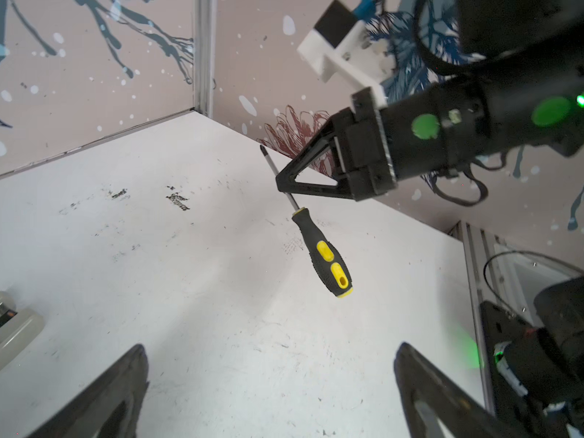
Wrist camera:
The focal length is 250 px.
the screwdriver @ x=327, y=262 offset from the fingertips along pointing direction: 11.4 cm
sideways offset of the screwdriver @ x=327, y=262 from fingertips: right: 5.2 cm
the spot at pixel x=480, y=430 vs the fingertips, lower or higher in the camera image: lower
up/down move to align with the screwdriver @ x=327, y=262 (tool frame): down: 4.6 cm
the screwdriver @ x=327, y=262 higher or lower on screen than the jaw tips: higher
